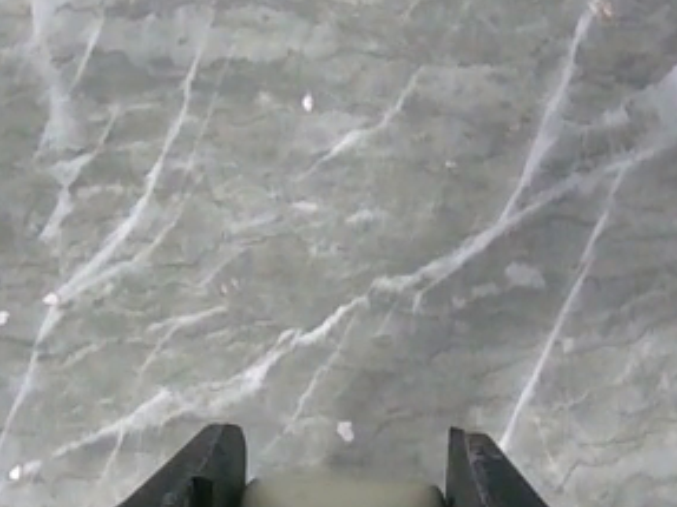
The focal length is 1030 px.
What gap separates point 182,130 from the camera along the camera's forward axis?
23.6 centimetres

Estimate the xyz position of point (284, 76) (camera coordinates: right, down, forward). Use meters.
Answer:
(-0.012, -0.039, 0.234)

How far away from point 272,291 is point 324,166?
1.22 inches

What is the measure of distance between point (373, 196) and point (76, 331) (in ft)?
0.25

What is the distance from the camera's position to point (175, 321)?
239mm

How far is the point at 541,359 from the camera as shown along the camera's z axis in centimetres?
23.4

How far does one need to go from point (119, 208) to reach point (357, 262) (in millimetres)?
56

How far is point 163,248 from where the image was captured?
23.8 cm

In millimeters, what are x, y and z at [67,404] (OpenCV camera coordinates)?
(-64, 36, 242)

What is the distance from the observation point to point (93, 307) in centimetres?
24.0

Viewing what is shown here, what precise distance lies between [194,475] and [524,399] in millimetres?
128

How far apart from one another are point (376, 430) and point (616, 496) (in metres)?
0.06

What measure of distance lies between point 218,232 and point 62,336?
0.145 feet

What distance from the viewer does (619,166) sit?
0.23 metres

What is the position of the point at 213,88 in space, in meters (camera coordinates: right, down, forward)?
(-0.028, -0.037, 0.235)

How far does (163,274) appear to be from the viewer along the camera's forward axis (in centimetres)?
23.8

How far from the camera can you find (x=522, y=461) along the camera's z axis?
0.23 metres

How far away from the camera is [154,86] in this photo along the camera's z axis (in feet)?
0.77
